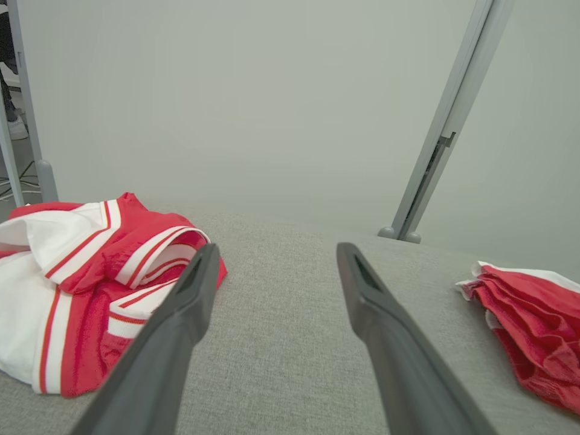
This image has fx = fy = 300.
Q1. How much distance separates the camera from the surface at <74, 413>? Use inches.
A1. Maybe 7 in.

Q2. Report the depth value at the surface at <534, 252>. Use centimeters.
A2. I'd estimate 79 cm.

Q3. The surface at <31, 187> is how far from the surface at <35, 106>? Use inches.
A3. Looks like 21 in.

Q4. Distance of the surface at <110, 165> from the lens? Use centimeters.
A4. 76 cm from the camera.

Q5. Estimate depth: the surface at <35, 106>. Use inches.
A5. It's 27 in away.

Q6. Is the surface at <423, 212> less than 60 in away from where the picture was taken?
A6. yes

